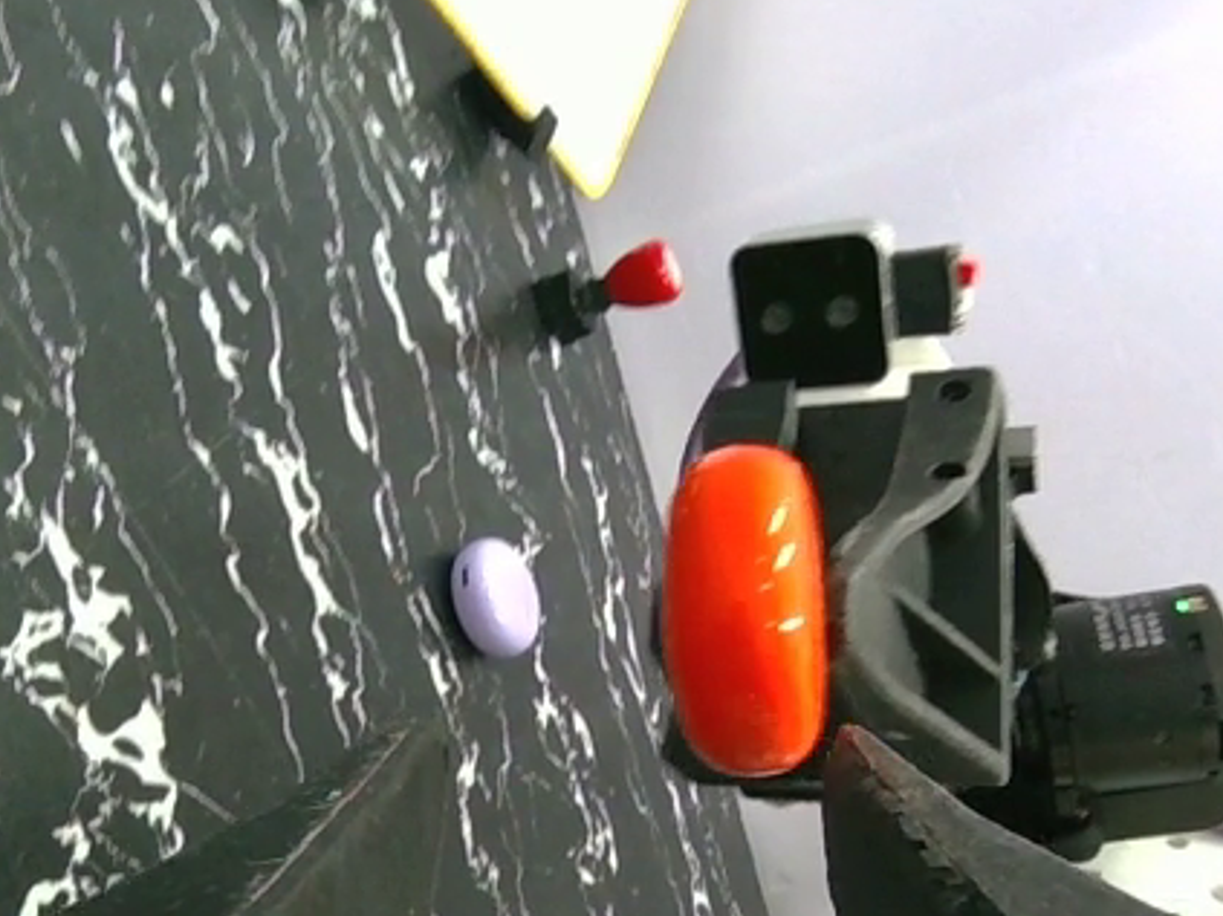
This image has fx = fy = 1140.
If the lilac earbud at x=492, y=579 and the red pod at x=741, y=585 got mixed up and traded places, where would the lilac earbud at x=492, y=579 sit relative to the red pod afterward, right or left?
(1) left
(2) right
2
If this image were projected onto a thin screen and watched from behind the screen, would the lilac earbud at x=492, y=579 appear to the right or left of the red pod?
(1) right
(2) left
1
Suppose a leash fixed at the camera lets a toy go as far as the red pod at most. Could the toy get to the lilac earbud at x=492, y=579?
(1) no
(2) yes
1
Would the lens need a shorter focus distance for the red pod than for the lilac earbud at x=492, y=579?
(1) no
(2) yes
2
